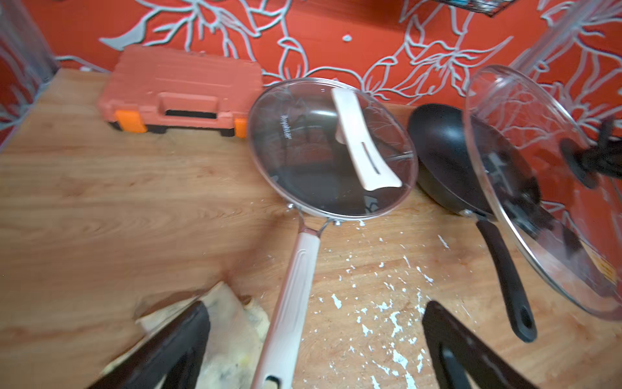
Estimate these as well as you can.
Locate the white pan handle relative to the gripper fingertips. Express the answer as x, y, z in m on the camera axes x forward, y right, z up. 0.133, -0.019, -0.039
